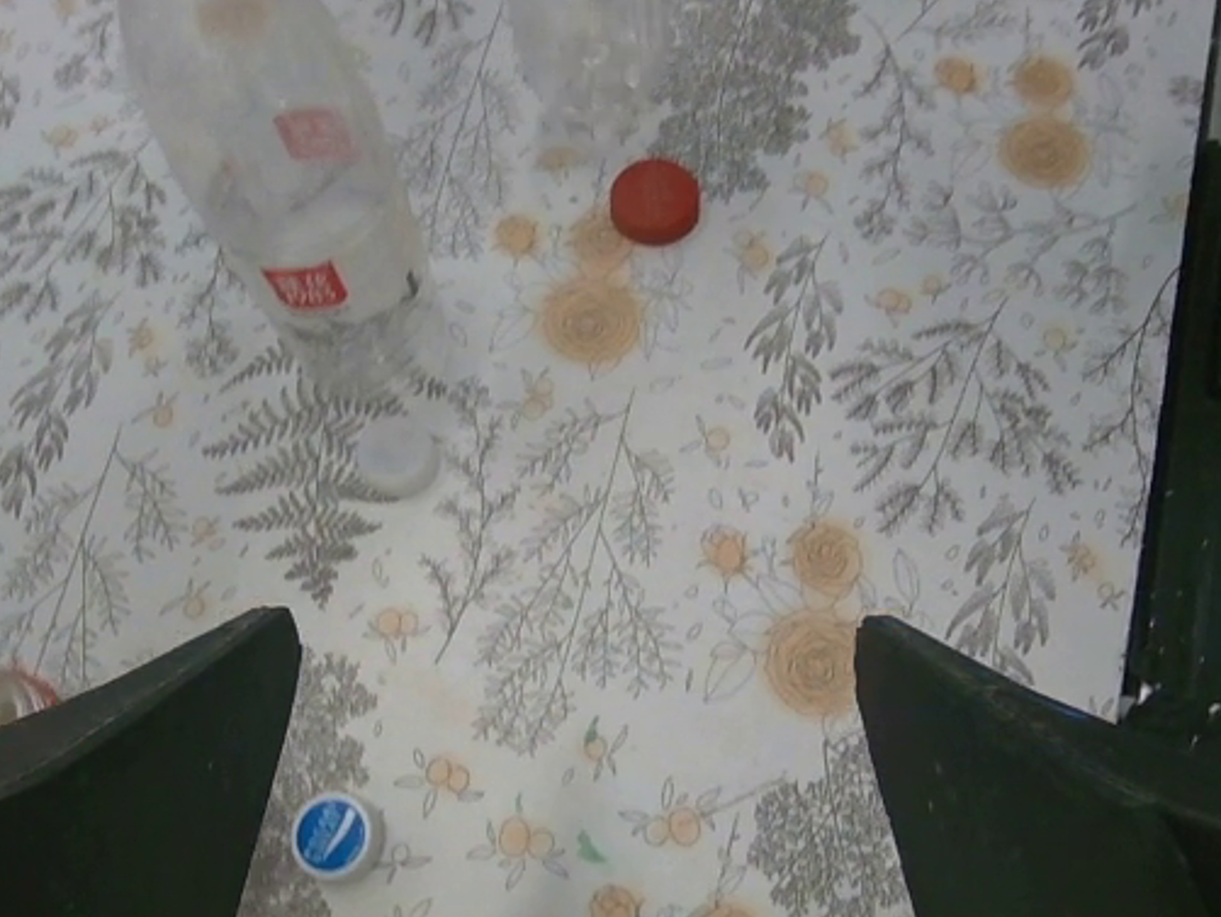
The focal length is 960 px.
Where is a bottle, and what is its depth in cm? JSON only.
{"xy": [256, 103], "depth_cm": 26.3}
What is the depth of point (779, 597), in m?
0.367
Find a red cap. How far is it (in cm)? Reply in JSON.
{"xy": [653, 193], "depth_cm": 41.8}
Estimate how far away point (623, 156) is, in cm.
44.1
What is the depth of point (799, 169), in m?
0.433
